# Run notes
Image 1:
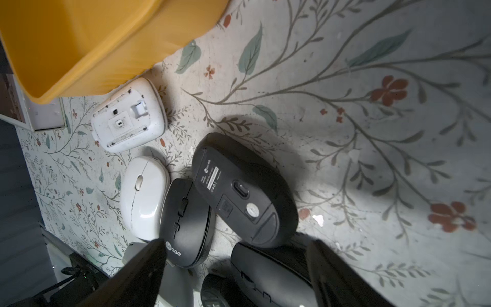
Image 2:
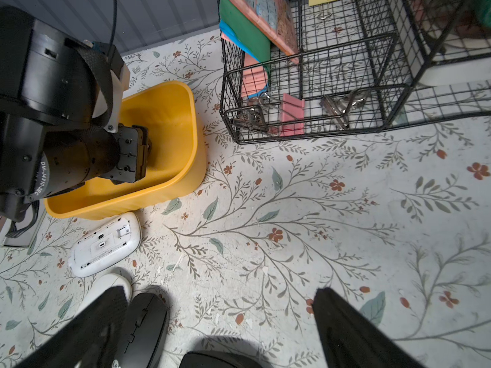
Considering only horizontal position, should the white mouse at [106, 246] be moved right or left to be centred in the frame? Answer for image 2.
Right.
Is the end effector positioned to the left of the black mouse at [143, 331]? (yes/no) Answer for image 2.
No.
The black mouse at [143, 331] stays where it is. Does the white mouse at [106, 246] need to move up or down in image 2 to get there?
Down.
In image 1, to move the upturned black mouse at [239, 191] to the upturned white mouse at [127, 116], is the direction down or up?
Up.
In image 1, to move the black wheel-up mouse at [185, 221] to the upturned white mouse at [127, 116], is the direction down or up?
Up.
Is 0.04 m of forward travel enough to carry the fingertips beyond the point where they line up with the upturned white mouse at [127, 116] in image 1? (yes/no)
No.
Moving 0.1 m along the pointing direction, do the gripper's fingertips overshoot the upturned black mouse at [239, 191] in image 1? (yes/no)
Yes.
